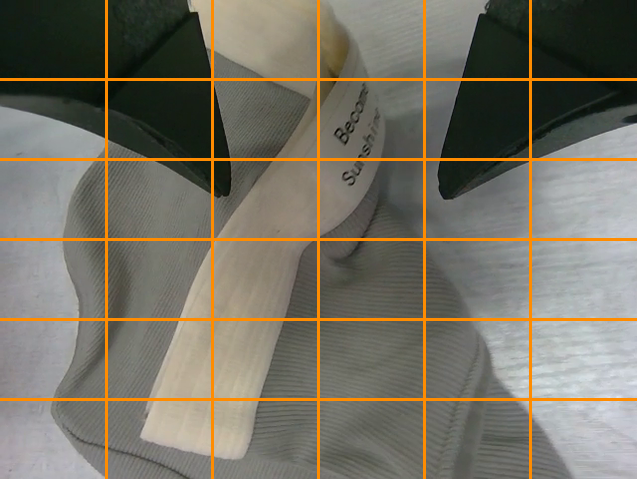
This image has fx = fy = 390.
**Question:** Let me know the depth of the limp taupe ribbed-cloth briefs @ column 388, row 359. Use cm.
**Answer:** about 13.3 centimeters

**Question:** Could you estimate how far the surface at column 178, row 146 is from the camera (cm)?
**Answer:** about 9.5 centimeters

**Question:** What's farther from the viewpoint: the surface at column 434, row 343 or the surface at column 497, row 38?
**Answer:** the surface at column 434, row 343

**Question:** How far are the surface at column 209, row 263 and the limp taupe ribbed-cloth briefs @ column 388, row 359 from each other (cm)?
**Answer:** about 7.1 centimeters

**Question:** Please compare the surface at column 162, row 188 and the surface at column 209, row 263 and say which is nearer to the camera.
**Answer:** the surface at column 209, row 263

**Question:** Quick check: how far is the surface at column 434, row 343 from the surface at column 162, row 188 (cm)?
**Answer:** about 14.7 centimeters

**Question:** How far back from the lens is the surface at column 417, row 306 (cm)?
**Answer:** about 13.1 centimeters

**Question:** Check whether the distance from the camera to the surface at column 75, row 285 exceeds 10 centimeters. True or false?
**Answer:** true

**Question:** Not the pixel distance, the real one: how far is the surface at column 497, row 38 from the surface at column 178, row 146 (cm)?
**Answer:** about 8.6 centimeters

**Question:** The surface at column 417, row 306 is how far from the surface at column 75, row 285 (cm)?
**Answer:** about 15.7 centimeters

